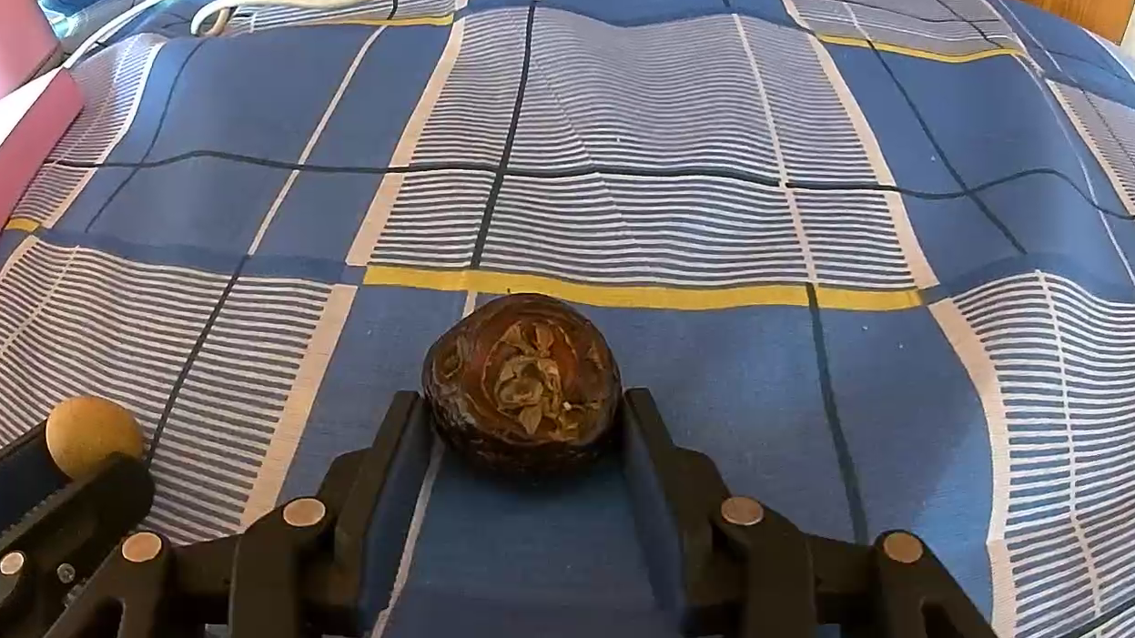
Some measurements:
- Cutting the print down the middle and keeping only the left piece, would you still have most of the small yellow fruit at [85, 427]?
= yes
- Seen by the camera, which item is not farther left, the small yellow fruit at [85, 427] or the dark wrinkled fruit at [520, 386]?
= the dark wrinkled fruit
